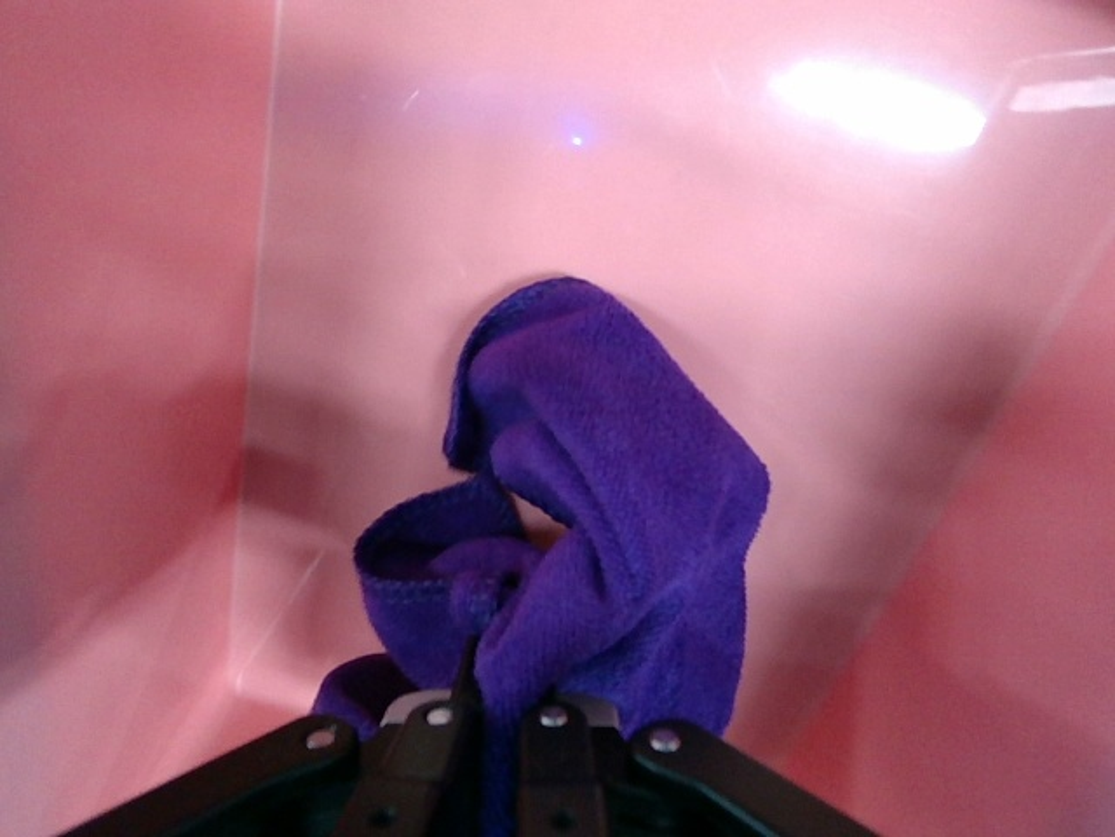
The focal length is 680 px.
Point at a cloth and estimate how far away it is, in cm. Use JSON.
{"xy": [612, 489], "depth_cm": 12.9}
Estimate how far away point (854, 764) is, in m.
0.215
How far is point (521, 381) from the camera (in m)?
0.150
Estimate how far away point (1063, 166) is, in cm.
16.6
